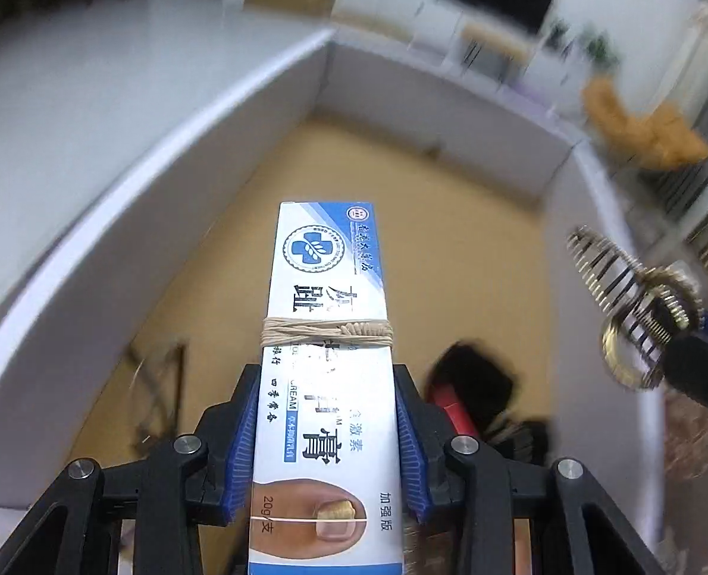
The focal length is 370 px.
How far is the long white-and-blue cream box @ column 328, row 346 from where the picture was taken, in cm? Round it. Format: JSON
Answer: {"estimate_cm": 11}
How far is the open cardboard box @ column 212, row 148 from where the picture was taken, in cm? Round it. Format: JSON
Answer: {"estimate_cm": 22}
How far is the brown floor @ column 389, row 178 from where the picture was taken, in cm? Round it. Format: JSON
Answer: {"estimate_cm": 36}
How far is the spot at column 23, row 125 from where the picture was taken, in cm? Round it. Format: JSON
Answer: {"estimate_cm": 111}
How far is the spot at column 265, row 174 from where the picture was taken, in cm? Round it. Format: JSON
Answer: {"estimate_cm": 32}
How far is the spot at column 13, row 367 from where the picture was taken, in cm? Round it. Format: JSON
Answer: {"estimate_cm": 10}
